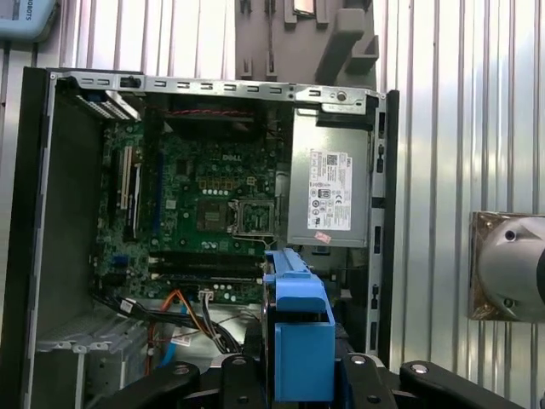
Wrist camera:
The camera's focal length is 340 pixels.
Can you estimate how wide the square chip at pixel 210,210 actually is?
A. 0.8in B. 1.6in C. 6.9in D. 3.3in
B.

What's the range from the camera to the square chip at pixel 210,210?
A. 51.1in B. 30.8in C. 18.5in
C.

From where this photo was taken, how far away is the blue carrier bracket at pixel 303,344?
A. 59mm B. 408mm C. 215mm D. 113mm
D.

